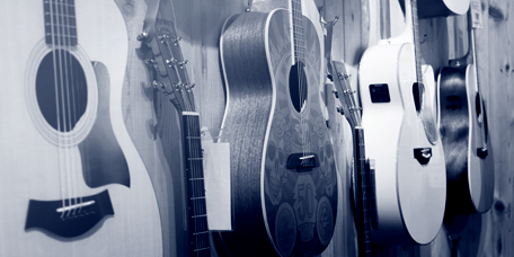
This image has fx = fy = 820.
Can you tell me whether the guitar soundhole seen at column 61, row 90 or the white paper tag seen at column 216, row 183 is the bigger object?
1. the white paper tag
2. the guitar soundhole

1

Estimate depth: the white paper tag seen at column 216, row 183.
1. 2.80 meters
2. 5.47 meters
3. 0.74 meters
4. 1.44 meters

4

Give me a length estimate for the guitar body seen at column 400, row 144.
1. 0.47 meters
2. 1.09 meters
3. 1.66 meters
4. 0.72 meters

1

